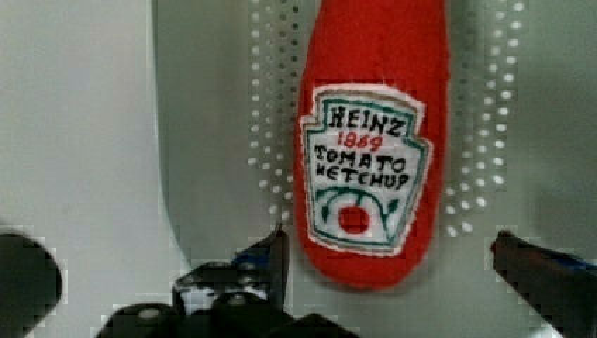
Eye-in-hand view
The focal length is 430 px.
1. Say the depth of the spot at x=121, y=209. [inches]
7.9
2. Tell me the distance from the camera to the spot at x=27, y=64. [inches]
7.8
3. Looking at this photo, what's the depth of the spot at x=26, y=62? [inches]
7.8
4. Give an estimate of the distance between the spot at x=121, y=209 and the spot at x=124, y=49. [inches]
2.9
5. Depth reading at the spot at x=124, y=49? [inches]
7.9
